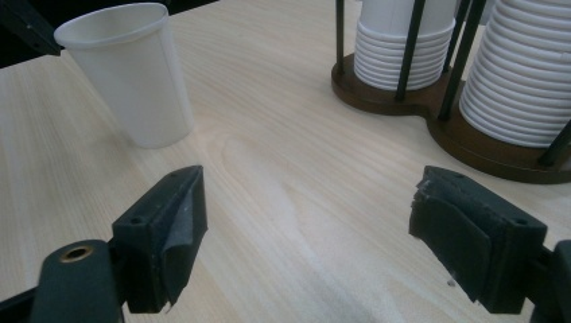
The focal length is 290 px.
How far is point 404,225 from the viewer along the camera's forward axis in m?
0.17

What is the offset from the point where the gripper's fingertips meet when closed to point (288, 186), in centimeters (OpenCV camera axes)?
(-0.6, 1.0, 8.1)

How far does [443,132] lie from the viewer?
20.1 centimetres

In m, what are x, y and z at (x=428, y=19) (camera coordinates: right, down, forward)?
(0.101, -0.099, 0.204)

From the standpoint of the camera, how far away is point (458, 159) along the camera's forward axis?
0.637 feet

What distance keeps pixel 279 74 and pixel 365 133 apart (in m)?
0.13

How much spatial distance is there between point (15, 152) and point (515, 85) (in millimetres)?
372

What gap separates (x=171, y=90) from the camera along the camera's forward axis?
0.22m

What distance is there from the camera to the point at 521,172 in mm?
173

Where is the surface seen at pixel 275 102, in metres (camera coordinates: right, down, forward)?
(-0.009, -0.053, 0.266)

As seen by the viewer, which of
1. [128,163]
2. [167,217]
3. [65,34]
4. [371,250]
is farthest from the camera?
[128,163]

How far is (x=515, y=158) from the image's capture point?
0.18 m

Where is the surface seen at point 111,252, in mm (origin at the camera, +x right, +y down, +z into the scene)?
(-38, 20, 64)

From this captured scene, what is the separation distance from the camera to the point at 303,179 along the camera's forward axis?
7.74 inches

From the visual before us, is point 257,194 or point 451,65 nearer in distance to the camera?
point 257,194

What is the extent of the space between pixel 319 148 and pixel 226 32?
0.28m

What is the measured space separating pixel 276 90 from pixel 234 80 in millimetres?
53

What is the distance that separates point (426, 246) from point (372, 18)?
0.17m

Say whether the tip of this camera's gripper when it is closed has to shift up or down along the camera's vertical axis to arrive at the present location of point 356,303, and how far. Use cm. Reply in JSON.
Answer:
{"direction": "down", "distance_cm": 6.0}

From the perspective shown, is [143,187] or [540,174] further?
[143,187]

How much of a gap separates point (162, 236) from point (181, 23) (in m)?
0.47

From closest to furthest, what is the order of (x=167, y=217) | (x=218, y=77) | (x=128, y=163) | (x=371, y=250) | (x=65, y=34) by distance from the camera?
(x=167, y=217), (x=371, y=250), (x=65, y=34), (x=128, y=163), (x=218, y=77)

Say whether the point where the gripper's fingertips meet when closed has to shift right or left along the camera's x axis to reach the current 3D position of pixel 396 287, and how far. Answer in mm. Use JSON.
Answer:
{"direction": "right", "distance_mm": 45}

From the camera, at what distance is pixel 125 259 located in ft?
0.21

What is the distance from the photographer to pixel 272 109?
26.0 centimetres

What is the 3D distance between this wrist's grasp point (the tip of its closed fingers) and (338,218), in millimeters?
69

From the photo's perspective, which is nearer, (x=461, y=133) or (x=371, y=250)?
(x=371, y=250)
